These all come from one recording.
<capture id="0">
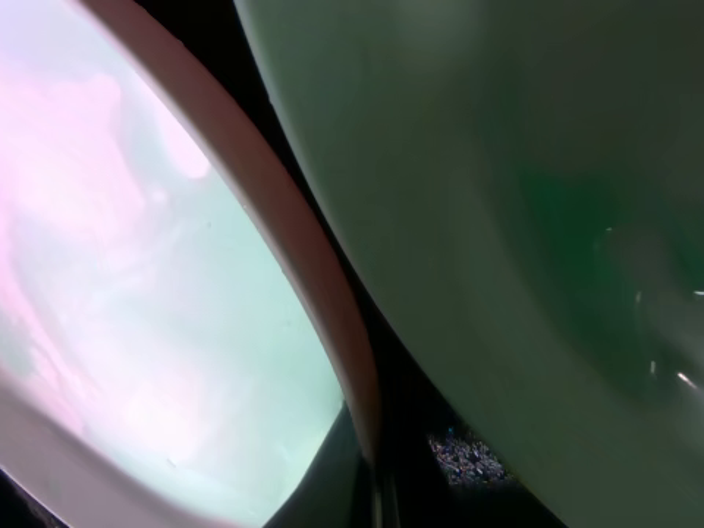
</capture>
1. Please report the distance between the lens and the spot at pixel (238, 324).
Around 11.1 cm.
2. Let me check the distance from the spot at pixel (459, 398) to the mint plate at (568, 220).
About 4.1 cm apart.
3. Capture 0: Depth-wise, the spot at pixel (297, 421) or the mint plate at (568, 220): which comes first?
I'd say the mint plate at (568, 220).
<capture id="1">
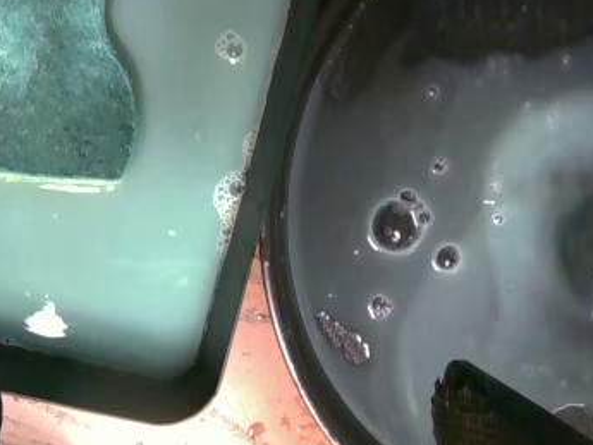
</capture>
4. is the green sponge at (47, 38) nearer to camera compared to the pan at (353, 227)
yes
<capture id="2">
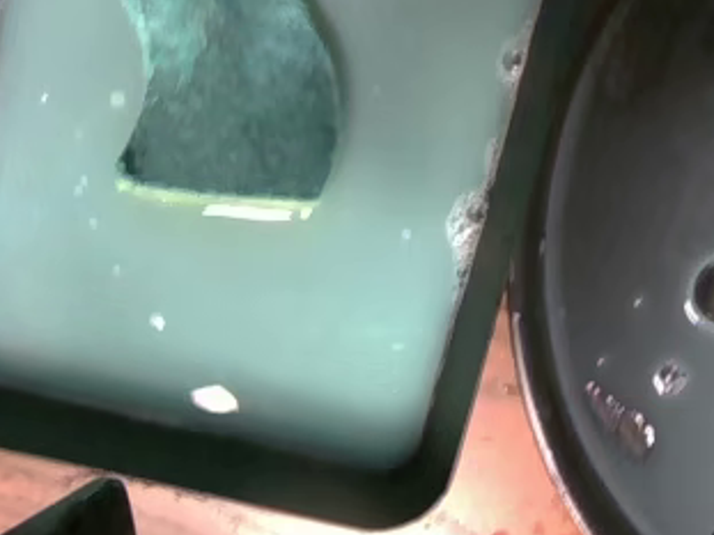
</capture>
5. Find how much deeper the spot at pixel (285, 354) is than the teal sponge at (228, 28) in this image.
Around 3.9 cm deeper.
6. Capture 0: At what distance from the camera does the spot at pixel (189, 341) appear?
Approximately 12.4 cm.
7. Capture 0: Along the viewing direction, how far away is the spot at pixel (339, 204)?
Looks like 8.6 cm.
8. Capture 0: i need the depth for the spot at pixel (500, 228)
It's 7.7 cm away.
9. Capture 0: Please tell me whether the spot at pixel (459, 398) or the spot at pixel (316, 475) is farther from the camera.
I think the spot at pixel (459, 398).
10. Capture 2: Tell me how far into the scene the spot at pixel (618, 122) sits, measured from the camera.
Looks like 25.1 cm.
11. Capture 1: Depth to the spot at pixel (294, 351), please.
Roughly 26.8 cm from the viewpoint.
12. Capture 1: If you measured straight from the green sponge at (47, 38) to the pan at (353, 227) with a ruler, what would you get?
Somewhere around 16.6 cm.
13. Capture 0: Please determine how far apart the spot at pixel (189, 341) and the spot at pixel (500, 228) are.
Somewhere around 8.4 cm.
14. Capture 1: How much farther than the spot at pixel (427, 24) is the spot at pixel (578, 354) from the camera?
by 4.6 cm
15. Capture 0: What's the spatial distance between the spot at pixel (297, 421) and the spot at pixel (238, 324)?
Looks like 2.7 cm.
